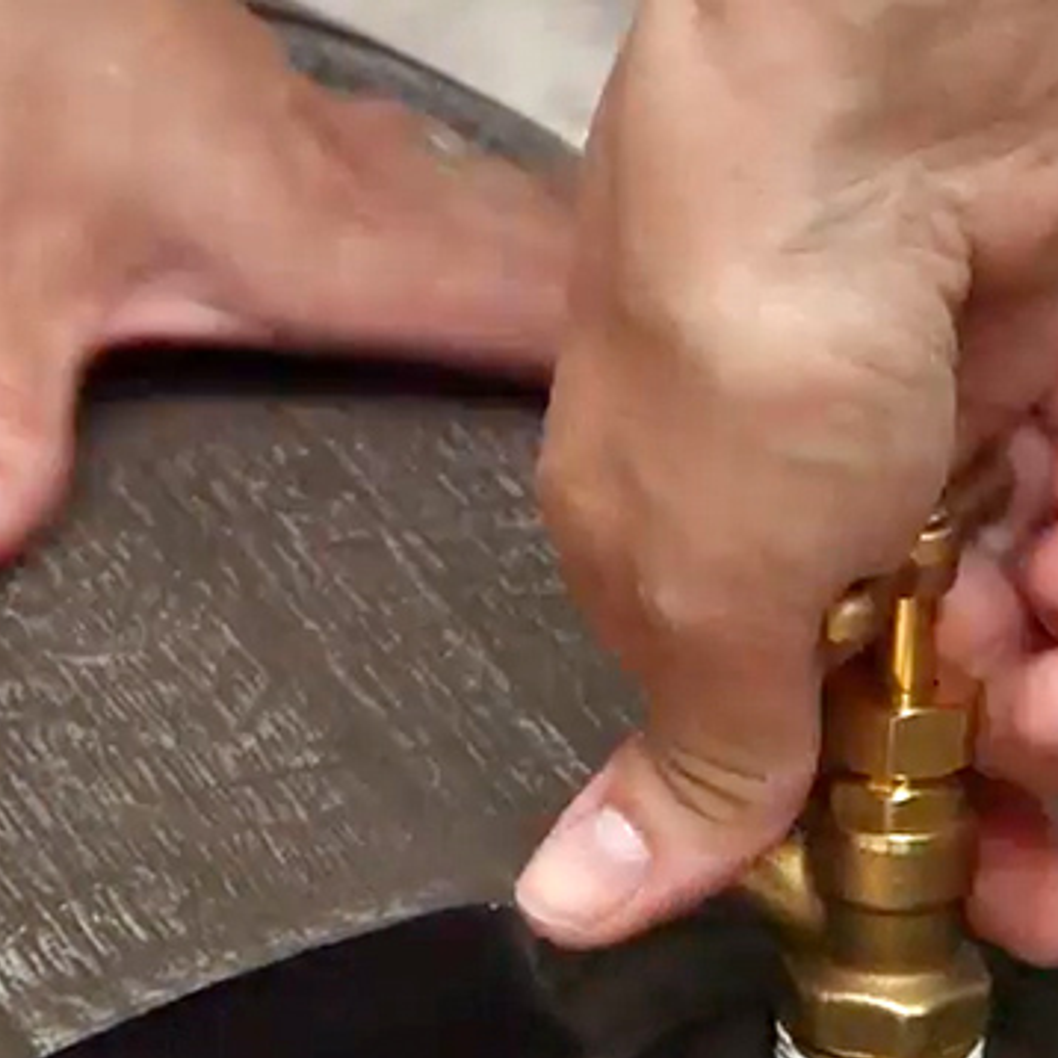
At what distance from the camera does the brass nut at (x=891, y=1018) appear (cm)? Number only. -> 72.4
